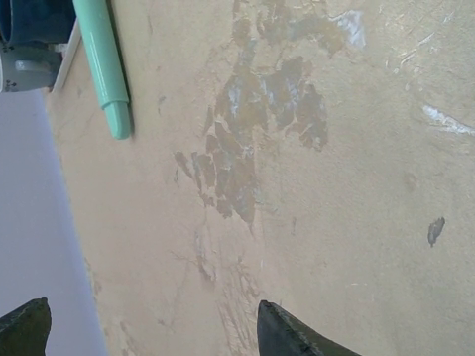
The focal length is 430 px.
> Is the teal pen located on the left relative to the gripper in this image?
yes
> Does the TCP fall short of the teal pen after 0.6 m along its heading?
no
